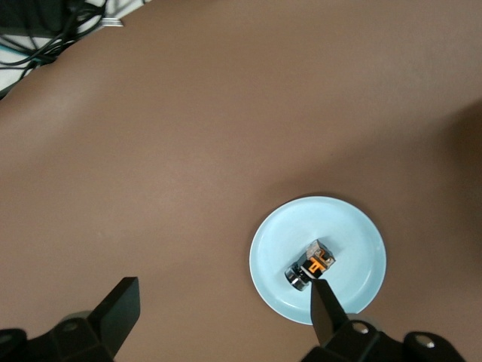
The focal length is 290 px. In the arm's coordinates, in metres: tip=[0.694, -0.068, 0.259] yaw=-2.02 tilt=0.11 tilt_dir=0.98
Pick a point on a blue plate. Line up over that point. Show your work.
Blue plate: pixel (306, 219)
Going straight down, the gripper lands at: (255, 214)
Offset right in the image: about 0.072 m
Offset up in the image: about -0.006 m
Image right, in the arm's axes = (cos(yaw), sin(yaw)) = (cos(-2.02), sin(-2.02)) = (-0.434, -0.901)
Image up, in the arm's axes = (-sin(yaw), cos(yaw)) = (0.901, -0.434)
Move = offset right * image right + offset up * image up = 0.072 * (-0.434, -0.901) + (-0.006) * (0.901, -0.434) = (-0.037, -0.062) m
New position = tip + move = (0.694, -0.068) + (-0.037, -0.062) = (0.657, -0.130) m
Length of the move = sqrt((-0.037)^2 + (-0.062)^2) = 0.072 m
Lined up before moving (within 0.02 m)? 0.072 >= 0.02, so no
